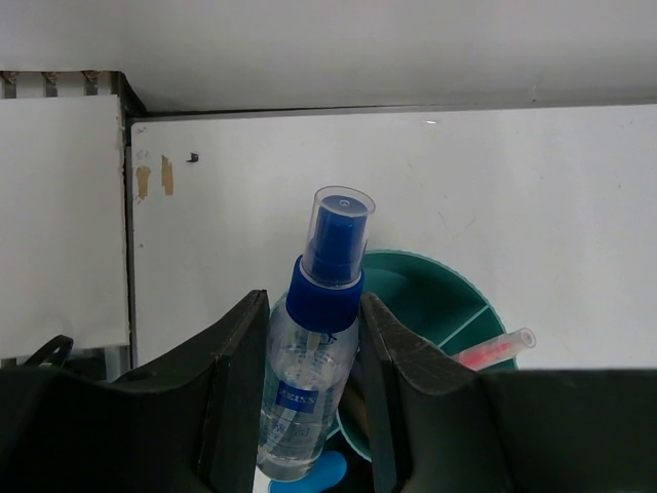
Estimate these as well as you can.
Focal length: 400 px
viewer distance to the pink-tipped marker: 0.158 m
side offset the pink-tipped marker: 0.074 m right
